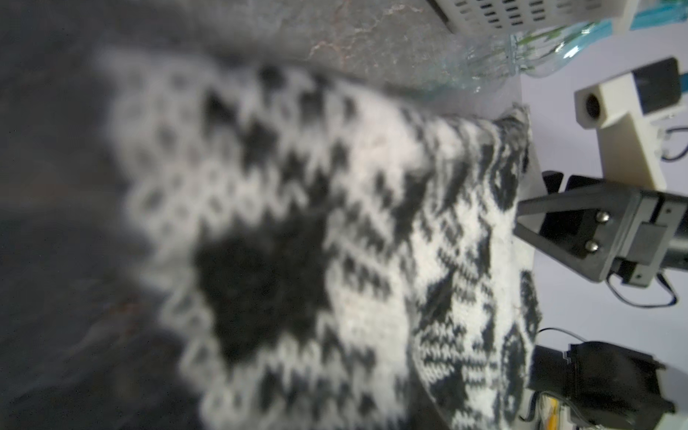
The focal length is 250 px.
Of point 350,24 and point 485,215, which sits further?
point 485,215

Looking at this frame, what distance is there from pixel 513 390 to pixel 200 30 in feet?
0.852

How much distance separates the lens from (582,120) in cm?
17.8

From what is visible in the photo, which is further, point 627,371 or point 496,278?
point 627,371

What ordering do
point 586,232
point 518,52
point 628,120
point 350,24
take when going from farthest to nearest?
point 518,52 → point 586,232 → point 628,120 → point 350,24

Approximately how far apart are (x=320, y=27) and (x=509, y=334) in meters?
0.216

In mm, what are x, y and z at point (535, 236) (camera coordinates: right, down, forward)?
(147, 15, 192)

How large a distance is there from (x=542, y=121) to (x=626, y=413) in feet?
1.555

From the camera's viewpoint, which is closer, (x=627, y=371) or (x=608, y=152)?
(x=608, y=152)

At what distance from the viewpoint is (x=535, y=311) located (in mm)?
213

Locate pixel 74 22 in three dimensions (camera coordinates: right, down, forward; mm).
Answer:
(-60, -40, 54)

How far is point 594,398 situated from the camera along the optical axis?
1.007 ft

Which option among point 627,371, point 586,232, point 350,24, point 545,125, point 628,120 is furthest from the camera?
point 545,125

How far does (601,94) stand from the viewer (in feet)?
0.532

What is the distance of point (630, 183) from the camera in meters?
0.167

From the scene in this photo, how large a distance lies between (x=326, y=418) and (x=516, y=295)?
0.600 ft

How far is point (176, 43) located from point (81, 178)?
0.042 m

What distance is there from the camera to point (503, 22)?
0.199 metres

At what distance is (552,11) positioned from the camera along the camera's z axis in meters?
0.182

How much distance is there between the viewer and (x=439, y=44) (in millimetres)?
207

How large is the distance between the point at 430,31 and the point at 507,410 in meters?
0.266

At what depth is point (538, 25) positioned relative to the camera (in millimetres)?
199

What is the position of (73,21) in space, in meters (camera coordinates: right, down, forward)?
(-0.060, -0.040, 0.054)
